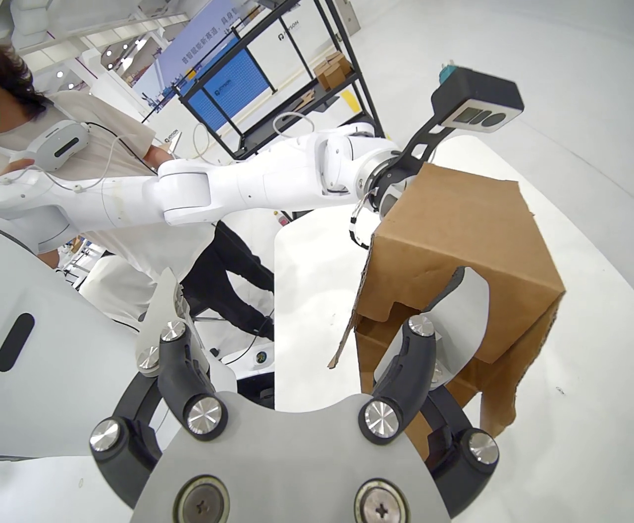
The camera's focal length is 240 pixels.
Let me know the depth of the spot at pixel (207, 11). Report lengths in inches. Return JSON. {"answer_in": 142.6}
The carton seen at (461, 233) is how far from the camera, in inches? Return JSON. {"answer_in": 5.0}
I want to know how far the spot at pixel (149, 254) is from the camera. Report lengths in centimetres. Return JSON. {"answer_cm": 70.3}
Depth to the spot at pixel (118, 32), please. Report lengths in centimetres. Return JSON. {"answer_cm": 399.9}
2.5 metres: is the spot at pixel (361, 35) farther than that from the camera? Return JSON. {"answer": true}
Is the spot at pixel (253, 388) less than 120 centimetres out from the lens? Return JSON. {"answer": true}
